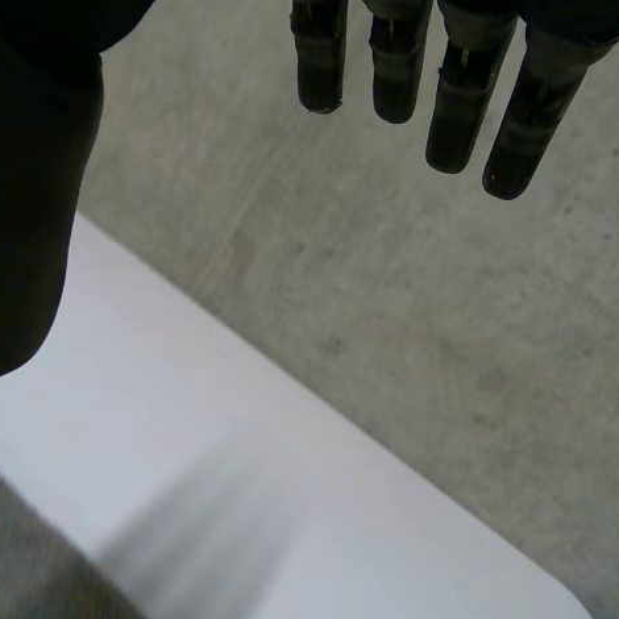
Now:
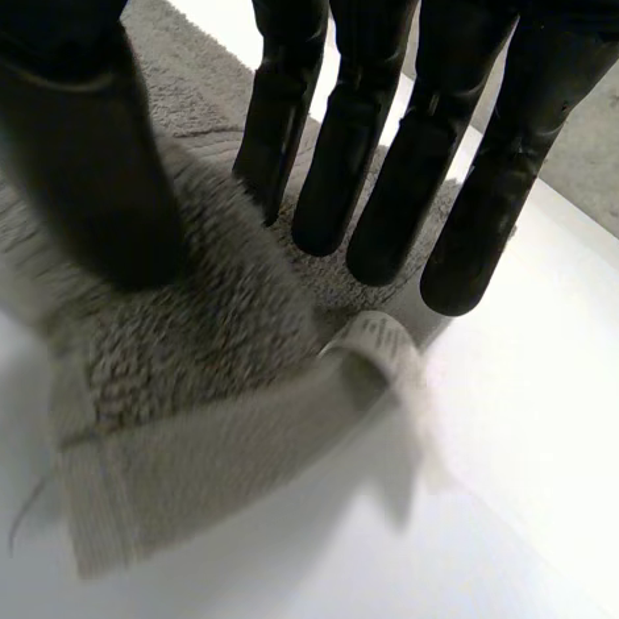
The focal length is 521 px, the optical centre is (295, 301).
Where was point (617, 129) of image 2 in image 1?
[481, 442]
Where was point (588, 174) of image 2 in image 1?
[464, 476]
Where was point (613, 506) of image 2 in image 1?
out of view
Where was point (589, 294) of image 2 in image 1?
out of view
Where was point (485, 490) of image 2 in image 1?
out of view
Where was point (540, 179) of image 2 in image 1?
[425, 479]
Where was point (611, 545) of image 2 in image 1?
out of view
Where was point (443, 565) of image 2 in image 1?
out of view
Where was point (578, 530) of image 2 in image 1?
out of view
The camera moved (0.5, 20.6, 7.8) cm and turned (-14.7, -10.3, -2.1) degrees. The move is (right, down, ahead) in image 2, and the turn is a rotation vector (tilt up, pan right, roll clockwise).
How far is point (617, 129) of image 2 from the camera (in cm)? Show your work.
Match in image 1: (481, 442)
Lens distortion: small
Without the rotation = (481, 442) rotated by (14.7, 10.3, 2.1) degrees = (582, 319)
Disparity in y = 319 - 129 = 190 px
Pixels from centre = 319 - 301 = 18 px
Depth = (focal length × move down - pixels from centre × move ahead) / disparity = (521 × 20.6 - 18 × 7.8) / 190 = (10732.6 - 140.4) / 190 = 10592.2 / 190 = 55.7 cm
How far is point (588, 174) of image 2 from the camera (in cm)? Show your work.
Match in image 1: (464, 476)
Lens distortion: small
Without the rotation = (464, 476) rotated by (14.7, 10.3, 2.1) degrees = (558, 351)
Disparity in y = 351 - 174 = 177 px
Pixels from centre = 351 - 301 = 50 px
Depth = (focal length × move down - pixels from centre × move ahead) / disparity = (521 × 20.6 - 50 × 7.8) / 177 = (10732.6 - 390) / 177 = 10342.6 / 177 = 58.4 cm
